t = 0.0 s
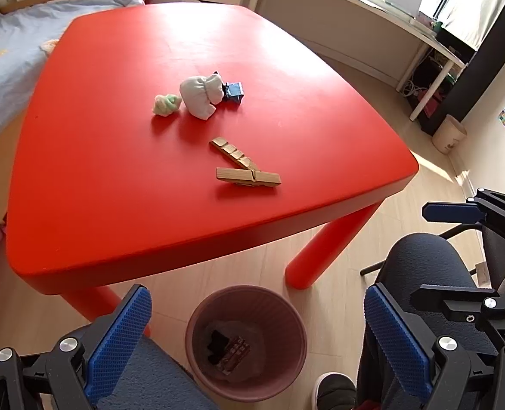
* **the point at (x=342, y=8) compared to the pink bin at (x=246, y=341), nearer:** pink bin at (x=246, y=341)
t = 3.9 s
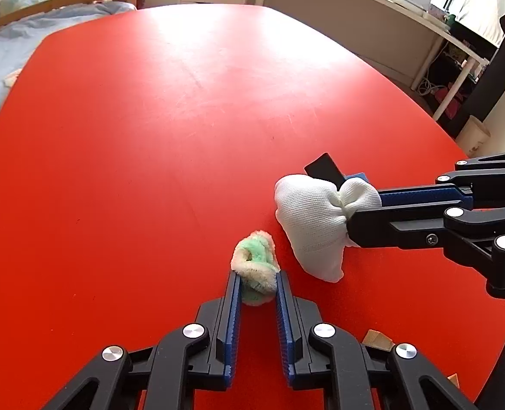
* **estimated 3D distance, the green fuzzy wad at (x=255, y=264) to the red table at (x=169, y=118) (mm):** 143
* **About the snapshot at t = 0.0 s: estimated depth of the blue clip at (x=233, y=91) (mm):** 307
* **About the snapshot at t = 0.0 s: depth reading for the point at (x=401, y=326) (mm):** 74
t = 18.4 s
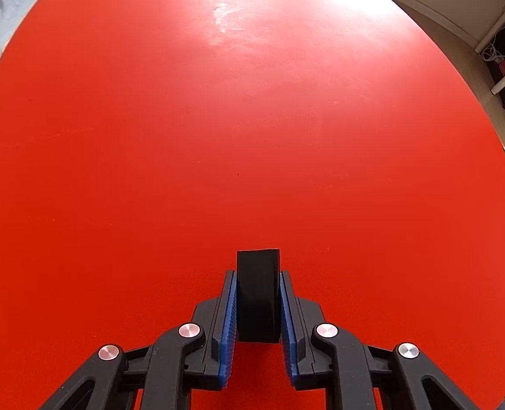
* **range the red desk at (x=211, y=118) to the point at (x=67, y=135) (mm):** 104
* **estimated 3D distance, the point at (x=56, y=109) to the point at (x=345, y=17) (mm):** 278
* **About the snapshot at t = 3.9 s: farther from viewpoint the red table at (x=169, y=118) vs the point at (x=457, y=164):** red table at (x=169, y=118)
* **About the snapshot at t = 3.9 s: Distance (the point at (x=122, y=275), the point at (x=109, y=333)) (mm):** 31
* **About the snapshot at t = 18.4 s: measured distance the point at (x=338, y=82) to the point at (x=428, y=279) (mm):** 150
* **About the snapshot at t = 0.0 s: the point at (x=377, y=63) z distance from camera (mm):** 1748
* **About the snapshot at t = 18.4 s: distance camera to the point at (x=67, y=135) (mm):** 146
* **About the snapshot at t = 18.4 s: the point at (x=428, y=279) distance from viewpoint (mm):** 133
